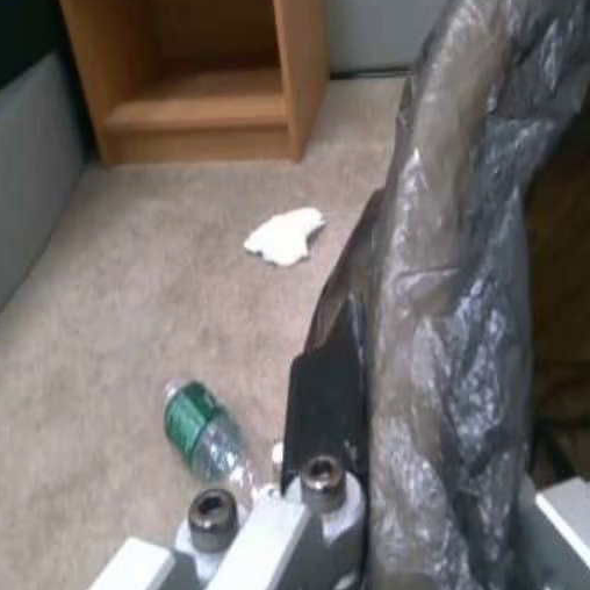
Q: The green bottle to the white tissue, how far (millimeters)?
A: 353
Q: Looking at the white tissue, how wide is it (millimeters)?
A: 114
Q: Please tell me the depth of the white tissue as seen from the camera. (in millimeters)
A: 867
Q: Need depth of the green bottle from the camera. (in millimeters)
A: 570
